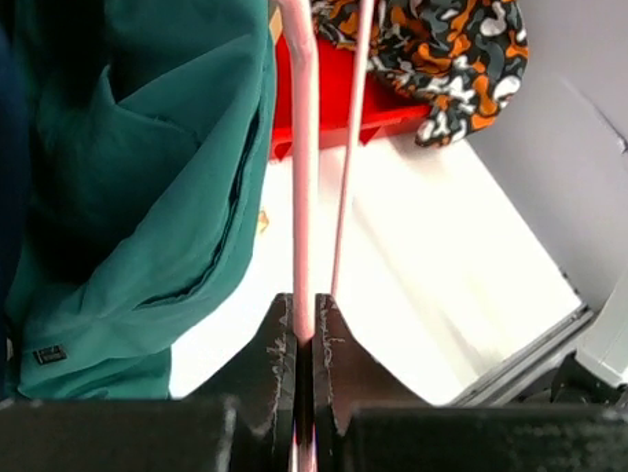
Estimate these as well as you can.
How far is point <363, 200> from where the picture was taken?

72.8 cm.

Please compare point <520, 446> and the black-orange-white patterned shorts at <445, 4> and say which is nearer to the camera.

Point <520, 446>.

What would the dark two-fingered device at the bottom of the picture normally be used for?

It is normally used for gripping and picking up objects.

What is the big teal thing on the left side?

It is a folded or crumpled piece of clothing, with a small dark label near its bottom edge.

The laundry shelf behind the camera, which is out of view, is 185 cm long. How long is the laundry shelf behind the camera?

185 cm

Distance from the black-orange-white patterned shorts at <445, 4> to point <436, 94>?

12.8 cm.

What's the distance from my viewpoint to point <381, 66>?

85.8 cm.

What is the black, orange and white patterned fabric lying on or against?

It is lying on or against a bright red object that looks like a plastic bin or tray.

